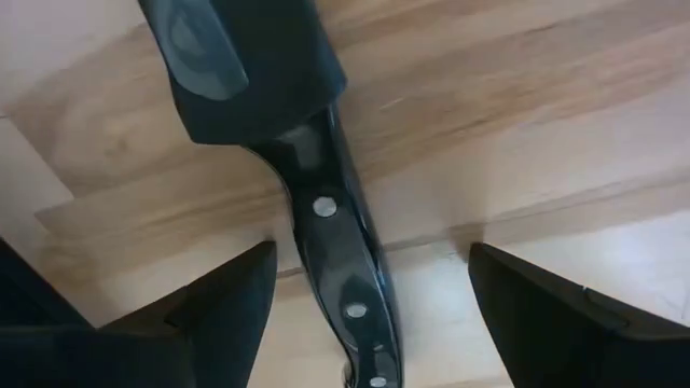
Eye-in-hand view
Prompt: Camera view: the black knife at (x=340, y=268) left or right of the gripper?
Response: I'd say left.

